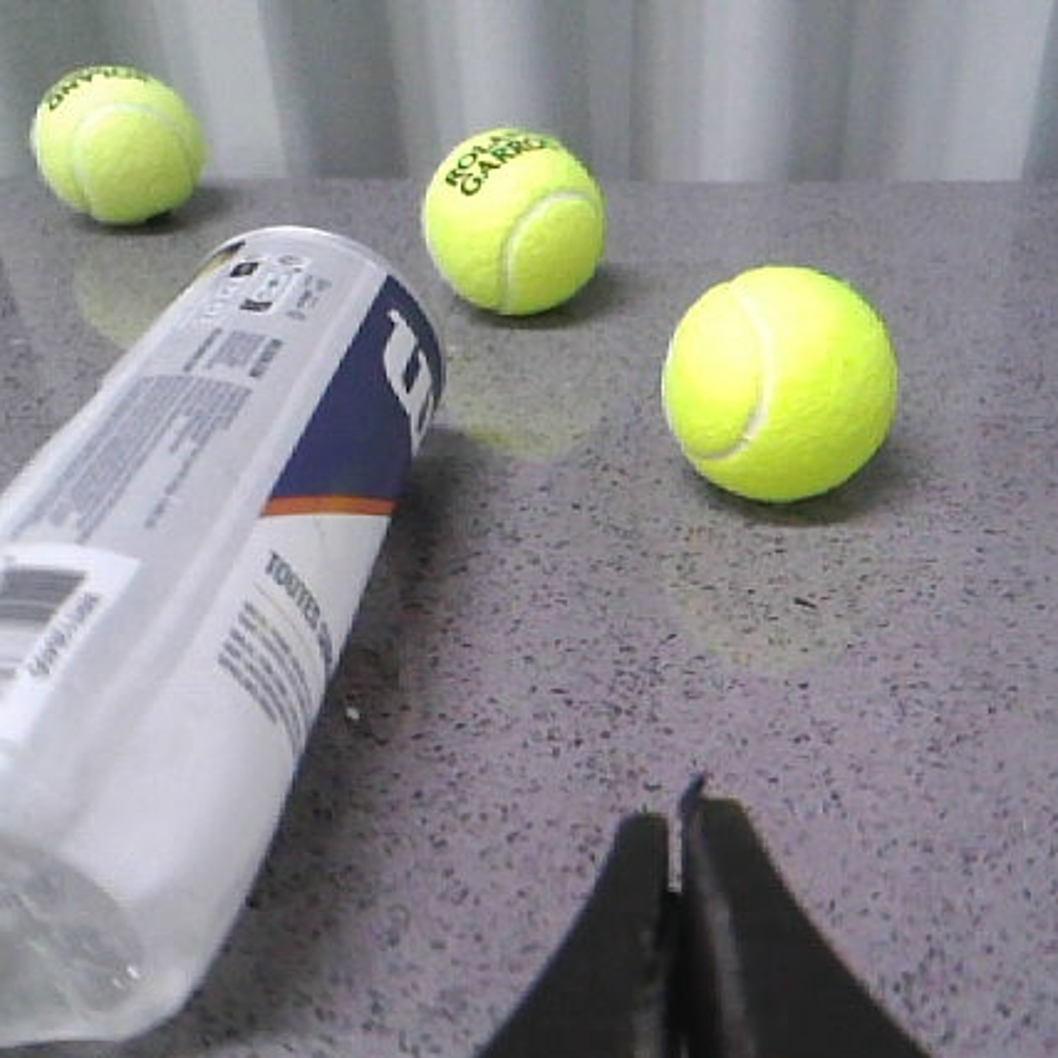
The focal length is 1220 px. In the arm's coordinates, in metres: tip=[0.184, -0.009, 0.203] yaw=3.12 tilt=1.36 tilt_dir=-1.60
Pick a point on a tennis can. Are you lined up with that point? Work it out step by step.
Tennis can: pixel (139, 618)
Where the gripper would land if lowered straight down: below the image
Offset right in the image: about -0.090 m
Offset up in the image: about 0.088 m
Image right, in the arm's axes = (cos(yaw), sin(yaw)) = (cos(3.12), sin(3.12)) = (-1.000, 0.022)
Image up, in the arm's axes = (-sin(yaw), cos(yaw)) = (-0.022, -1.000)
Move = offset right * image right + offset up * image up = -0.090 * (-1.000, 0.022) + 0.088 * (-0.022, -1.000) = (0.088, -0.090) m
Goal = tip + move = (0.184, -0.009) + (0.088, -0.090) = (0.272, -0.099) m
Distance to move = sqrt(0.088^2 + (-0.090)^2) = 0.126 m
Lined up (within 0.02 m)? 0.126 >= 0.02, so no
